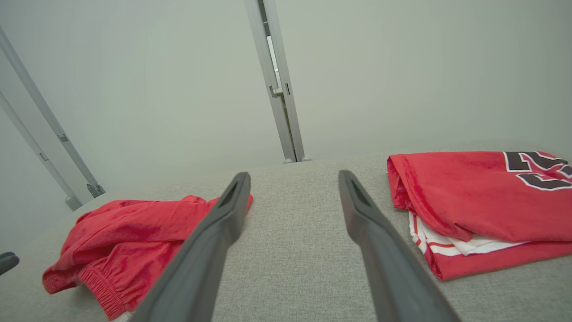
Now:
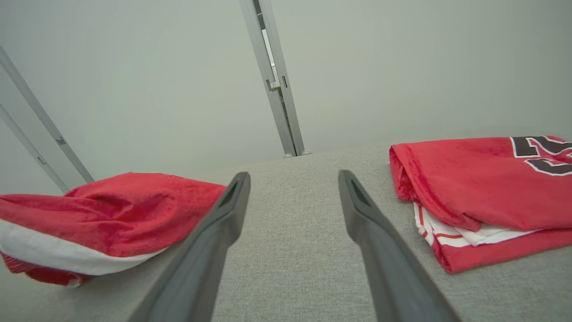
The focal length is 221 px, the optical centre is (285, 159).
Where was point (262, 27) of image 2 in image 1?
[267, 33]
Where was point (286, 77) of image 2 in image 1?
[289, 84]
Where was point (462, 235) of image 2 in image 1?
[453, 244]
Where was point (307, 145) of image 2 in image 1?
[307, 151]
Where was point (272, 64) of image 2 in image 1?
[276, 70]
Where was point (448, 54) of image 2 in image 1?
[447, 68]
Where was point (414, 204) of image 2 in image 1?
[410, 213]
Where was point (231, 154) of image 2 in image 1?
[232, 157]
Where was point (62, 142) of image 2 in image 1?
[65, 139]
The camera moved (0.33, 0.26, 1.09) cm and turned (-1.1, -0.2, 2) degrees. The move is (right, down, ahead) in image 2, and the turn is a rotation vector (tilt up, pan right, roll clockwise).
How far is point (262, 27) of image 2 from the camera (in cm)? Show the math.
Match in image 1: (267, 33)
Lens distortion: small
Without the rotation = (267, 33) rotated by (1.1, 0.2, -2) degrees = (263, 28)
Parallax in x = 263 − 262 = 1 px, too small to triangulate
Depth ≈ 64.3 cm
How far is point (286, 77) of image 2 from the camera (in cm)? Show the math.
Match in image 1: (289, 84)
Lens distortion: small
Without the rotation = (289, 84) rotated by (1.1, 0.2, -2) degrees = (287, 79)
Parallax in y = 79 − 77 = 2 px, too small to triangulate
Depth ≈ 69.0 cm
